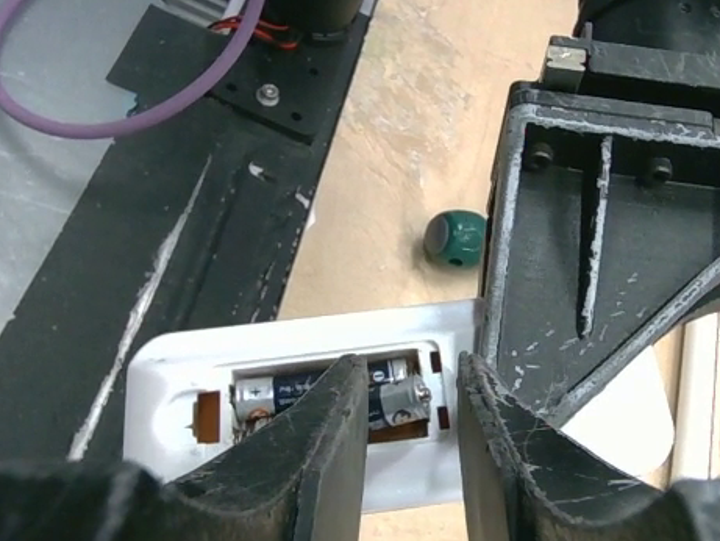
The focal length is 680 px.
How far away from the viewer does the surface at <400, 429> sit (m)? 0.157 m
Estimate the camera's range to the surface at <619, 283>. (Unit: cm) 15.9 cm
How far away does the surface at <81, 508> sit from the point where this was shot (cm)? 3.4 cm
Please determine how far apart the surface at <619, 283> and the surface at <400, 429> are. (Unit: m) 0.062 m
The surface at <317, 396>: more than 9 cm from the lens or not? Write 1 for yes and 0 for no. 1
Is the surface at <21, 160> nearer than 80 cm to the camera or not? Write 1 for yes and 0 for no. 1
